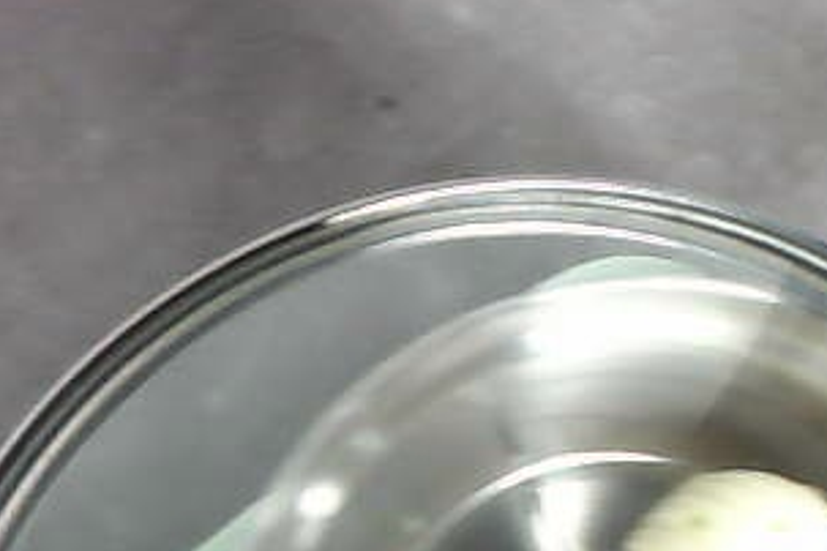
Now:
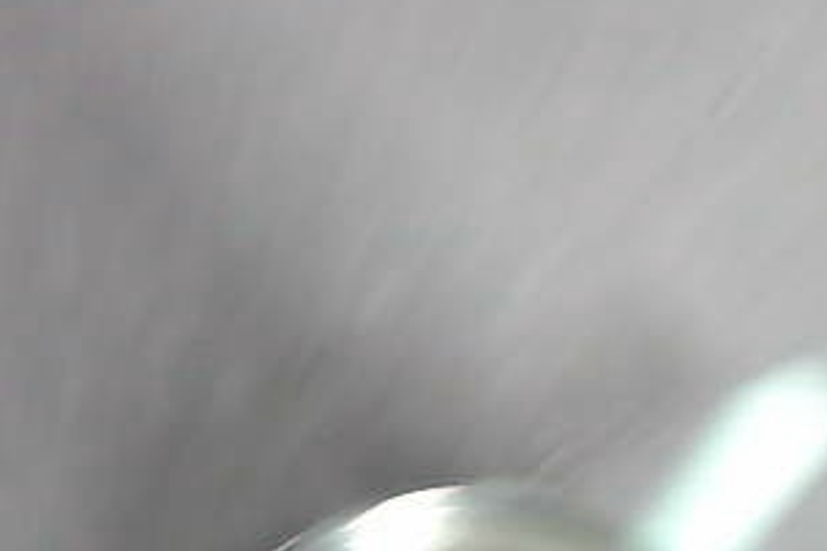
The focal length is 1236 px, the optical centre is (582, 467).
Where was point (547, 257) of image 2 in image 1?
out of view
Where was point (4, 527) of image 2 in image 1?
[30, 309]
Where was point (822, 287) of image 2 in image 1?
out of view
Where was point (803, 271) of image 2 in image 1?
out of view
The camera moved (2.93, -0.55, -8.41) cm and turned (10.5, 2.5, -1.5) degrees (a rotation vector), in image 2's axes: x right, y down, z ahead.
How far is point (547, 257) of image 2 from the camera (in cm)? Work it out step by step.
Same point in image 1: out of view, so can't triangulate
Depth ~ 50.3 cm
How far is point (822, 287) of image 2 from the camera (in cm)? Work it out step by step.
Same point in image 1: out of view, so can't triangulate
Depth ~ 51.3 cm
